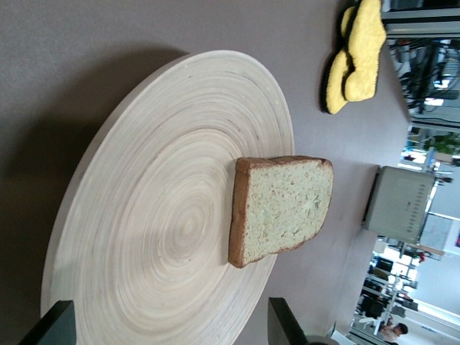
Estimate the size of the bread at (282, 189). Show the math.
Actual span ≈ 11.0 cm
Edges: (277, 252), (285, 156)
Apparent span = √((285 - 277)² + (252 - 156)²) = 96 px
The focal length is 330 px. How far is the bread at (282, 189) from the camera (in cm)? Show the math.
Distance = focal length × actual span / apparent span = 330 × 11.0 / 96 = 37.8 cm
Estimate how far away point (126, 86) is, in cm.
22.0
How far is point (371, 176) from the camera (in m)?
1.089
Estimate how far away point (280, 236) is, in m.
0.365
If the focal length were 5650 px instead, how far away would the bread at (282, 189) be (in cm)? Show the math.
Distance = focal length × actual span / apparent span = 5650 × 11.0 / 96 = 647.4 cm
